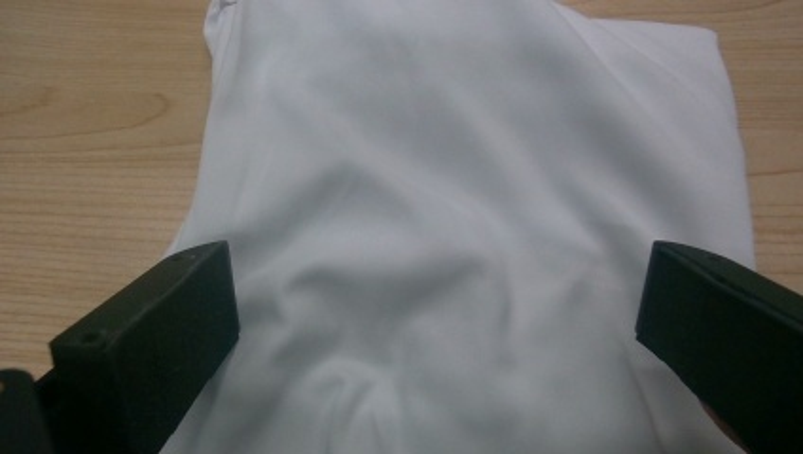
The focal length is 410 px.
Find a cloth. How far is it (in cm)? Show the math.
Pixel: (455, 216)
Edge pixels: (182, 227), (750, 227)
Apparent size = 750 - 182 = 568 px
Actual size ≈ 14.2 cm
Depth = focal length × actual size / apparent size = 410 × 14.2 / 568 = 10.2 cm
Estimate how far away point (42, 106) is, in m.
0.140
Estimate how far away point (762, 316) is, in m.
0.061
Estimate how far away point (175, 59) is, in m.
0.145
